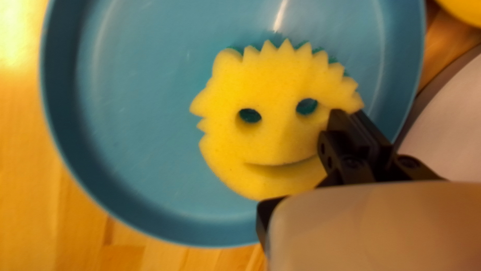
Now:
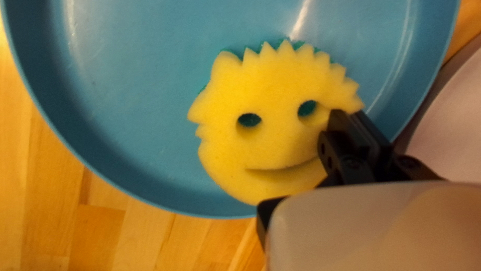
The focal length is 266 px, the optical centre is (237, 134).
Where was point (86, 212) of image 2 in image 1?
[110, 251]
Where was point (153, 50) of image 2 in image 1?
[165, 113]
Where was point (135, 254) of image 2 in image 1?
out of view
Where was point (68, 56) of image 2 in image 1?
[92, 126]
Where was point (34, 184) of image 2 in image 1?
[63, 233]
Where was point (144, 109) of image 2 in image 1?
[159, 161]
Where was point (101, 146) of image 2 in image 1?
[124, 197]
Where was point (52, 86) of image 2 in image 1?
[81, 154]
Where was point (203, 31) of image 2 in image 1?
hidden
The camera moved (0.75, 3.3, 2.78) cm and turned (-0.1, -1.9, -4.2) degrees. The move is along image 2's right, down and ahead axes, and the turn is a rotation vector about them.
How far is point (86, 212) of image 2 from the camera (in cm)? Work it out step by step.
Match in image 1: (110, 251)
Lens distortion: small
Without the rotation = (110, 251) rotated by (0.1, 1.9, 4.2) degrees = (113, 239)
Shift in x = 113 - 86 = 27 px
Pixels from centre = 113 - 237 = -124 px
Depth = (focal length * move right - pixels from centre * move ahead) / shift = (266 * 0.75 - (-124) * 2.78) / 27 = (199.5 - (-344.72)) / 27 = 544.22 / 27 = 20.2 cm
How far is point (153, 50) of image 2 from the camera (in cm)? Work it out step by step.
Match in image 1: (165, 113)
Lens distortion: small
Without the rotation = (165, 113) rotated by (0.1, 1.9, 4.2) degrees = (176, 108)
Shift in y = 108 - 50 = 58 px
Pixels from centre = 108 - 134 = -26 px
Depth = (focal length * move down - pixels from centre * move ahead) / shift = (266 * 3.3 - (-26) * 2.78) / 58 = (877.8 - (-72.28)) / 58 = 950.08 / 58 = 16.4 cm
